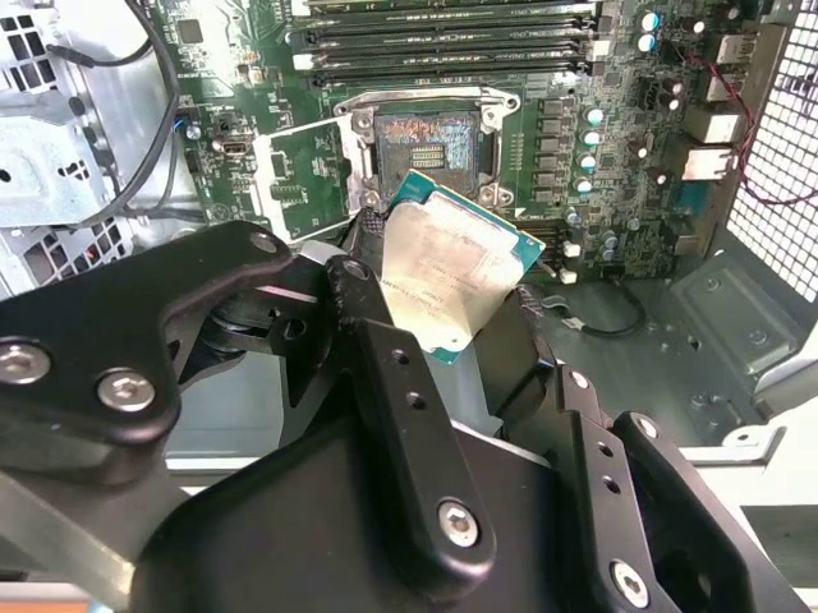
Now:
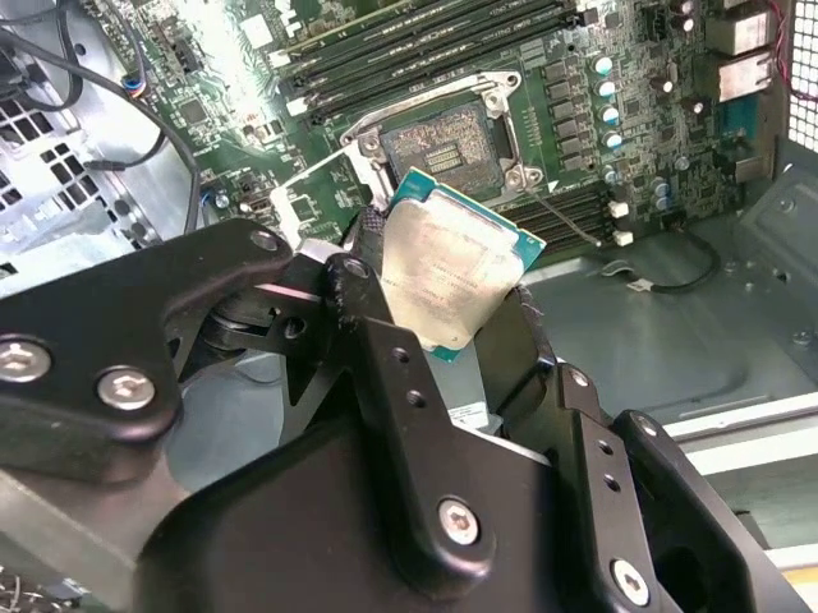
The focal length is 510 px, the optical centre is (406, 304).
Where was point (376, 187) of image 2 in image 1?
[356, 164]
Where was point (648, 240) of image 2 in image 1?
[586, 285]
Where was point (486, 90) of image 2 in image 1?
[486, 104]
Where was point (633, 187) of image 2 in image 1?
[587, 233]
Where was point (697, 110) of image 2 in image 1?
[659, 181]
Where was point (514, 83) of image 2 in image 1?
[513, 106]
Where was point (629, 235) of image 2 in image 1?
[573, 275]
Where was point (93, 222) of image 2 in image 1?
[53, 112]
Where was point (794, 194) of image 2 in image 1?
[720, 276]
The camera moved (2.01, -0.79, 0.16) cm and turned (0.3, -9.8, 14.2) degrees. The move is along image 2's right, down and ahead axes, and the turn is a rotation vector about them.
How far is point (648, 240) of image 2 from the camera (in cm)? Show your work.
Match in image 1: (586, 285)
Lens distortion: small
With the camera's turn undone = (586, 285) rotated by (-0.3, 9.8, -14.2) degrees = (679, 228)
Disparity in x = 679 - 648 = 31 px
Pixels from centre = 679 - 406 = 273 px
Depth = (focal length * move right - pixels from centre * move ahead) / disparity = (510 * 2.01 - 273 * 0.16) / 31 = (1025.1 - 43.68) / 31 = 981.42 / 31 = 31.7 cm
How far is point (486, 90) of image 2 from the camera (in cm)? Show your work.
Match in image 1: (486, 104)
Lens distortion: small
With the camera's turn undone = (486, 104) rotated by (-0.3, 9.8, -14.2) degrees = (524, 75)
Disparity in x = 524 - 486 = 38 px
Pixels from centre = 524 - 406 = 118 px
Depth = (focal length * move right - pixels from centre * move ahead) / disparity = (510 * 2.01 - 118 * 0.16) / 38 = (1025.1 - 18.88) / 38 = 1006.22 / 38 = 26.5 cm
